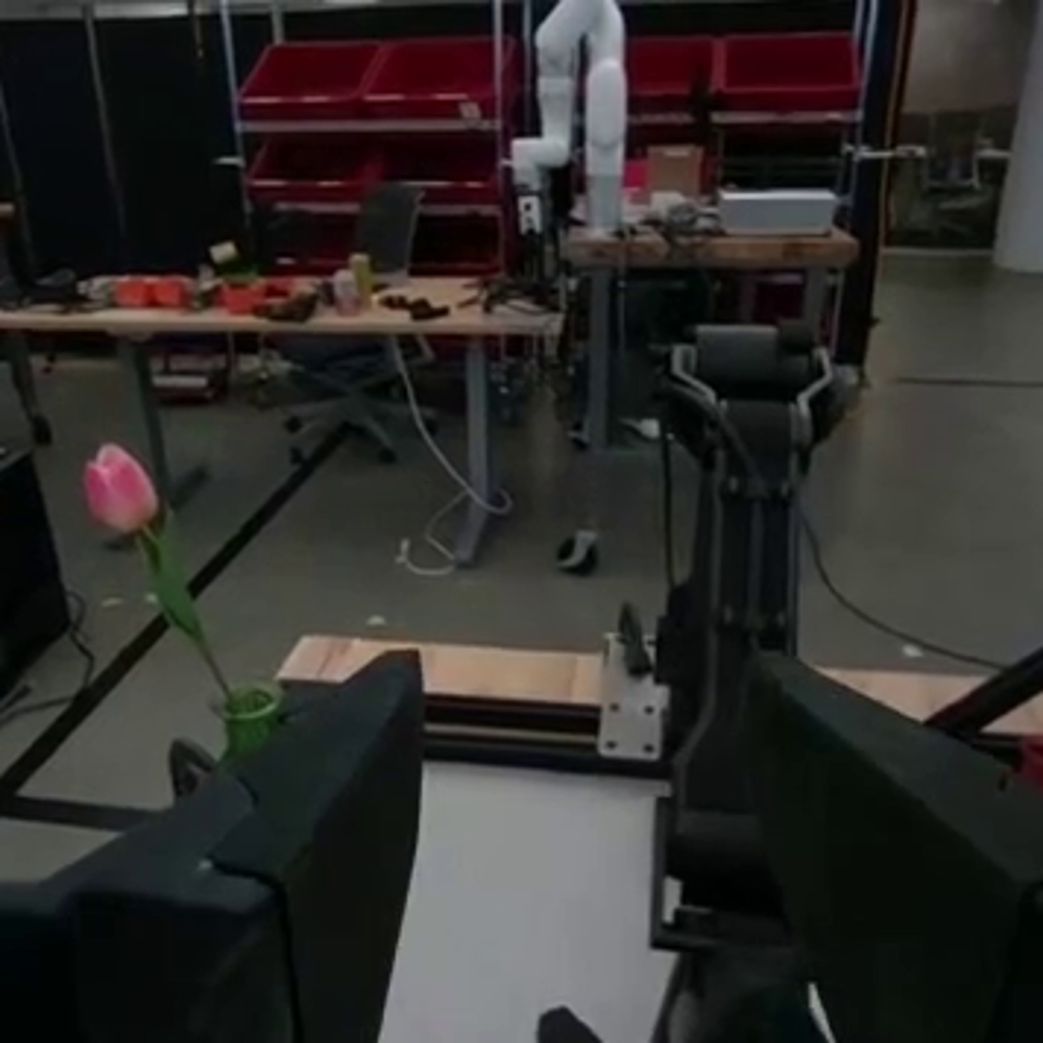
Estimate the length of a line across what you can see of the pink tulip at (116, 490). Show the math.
Physical size ≈ 4.6 cm
Edges: (90, 464), (150, 524)
Size in the image = √((150 - 90)² + (524 - 464)²) = 85 px
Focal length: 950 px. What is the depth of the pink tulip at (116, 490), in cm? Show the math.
Distance = focal length × physical size / size in the image = 950 × 4.6 / 85 = 51.4 cm
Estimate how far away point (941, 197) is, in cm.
544.5
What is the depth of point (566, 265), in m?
2.794
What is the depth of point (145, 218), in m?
4.448
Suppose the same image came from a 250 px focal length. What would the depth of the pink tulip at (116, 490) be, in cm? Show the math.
Distance = focal length × physical size / size in the image = 250 × 4.6 / 85 = 13.5 cm
